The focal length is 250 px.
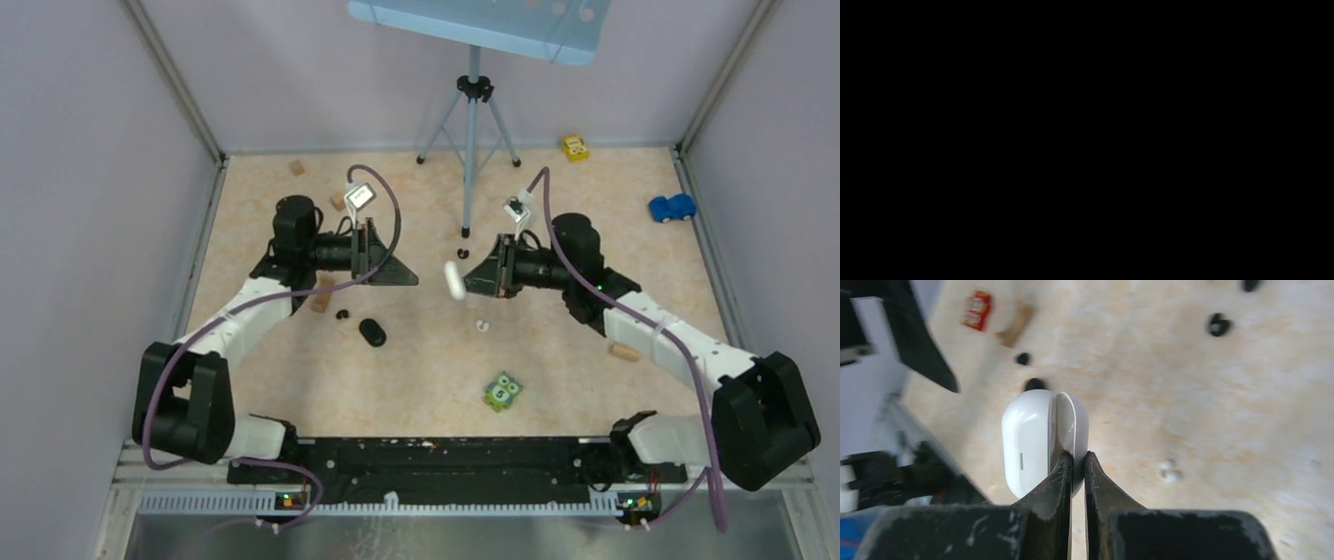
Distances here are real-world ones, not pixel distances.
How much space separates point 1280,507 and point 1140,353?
228 millimetres

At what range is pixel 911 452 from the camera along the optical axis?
1.912 feet

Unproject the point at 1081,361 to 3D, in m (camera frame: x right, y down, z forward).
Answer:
(-0.008, -0.089, 0.371)

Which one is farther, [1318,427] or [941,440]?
[941,440]

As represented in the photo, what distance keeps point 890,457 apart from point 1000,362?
0.251 metres

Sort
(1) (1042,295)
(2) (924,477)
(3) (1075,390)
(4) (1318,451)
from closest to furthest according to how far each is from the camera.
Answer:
(4) (1318,451)
(3) (1075,390)
(1) (1042,295)
(2) (924,477)

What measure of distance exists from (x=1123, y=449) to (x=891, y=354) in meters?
0.633

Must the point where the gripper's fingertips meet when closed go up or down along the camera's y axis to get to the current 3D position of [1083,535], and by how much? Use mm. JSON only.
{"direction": "down", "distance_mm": 138}

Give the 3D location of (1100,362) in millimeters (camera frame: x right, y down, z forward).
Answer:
(19, -83, 356)

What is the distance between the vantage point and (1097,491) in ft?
0.287

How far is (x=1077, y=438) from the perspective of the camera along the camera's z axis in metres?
0.131

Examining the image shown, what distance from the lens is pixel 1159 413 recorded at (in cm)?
31.1

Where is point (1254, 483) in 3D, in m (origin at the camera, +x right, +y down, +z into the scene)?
(0.173, 0.064, 0.258)

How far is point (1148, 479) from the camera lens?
1.025 ft

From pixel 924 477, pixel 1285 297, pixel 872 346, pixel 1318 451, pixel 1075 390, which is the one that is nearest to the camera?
pixel 872 346

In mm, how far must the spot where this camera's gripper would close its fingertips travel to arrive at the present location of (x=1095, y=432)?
204

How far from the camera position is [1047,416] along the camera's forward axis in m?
0.133

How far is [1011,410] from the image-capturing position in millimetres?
129

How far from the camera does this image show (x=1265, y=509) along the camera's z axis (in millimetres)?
252

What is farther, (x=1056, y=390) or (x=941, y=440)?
(x=941, y=440)

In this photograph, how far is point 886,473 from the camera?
0.405 metres

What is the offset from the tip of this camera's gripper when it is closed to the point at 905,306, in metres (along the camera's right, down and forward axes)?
(-0.126, -0.103, 0.029)

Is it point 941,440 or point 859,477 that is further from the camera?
point 941,440

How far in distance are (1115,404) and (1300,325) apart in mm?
210

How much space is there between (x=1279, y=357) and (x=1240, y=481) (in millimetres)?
134

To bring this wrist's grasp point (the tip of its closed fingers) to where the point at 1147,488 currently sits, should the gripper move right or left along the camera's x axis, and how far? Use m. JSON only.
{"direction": "right", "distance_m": 0.079}

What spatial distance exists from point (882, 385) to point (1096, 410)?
604 mm
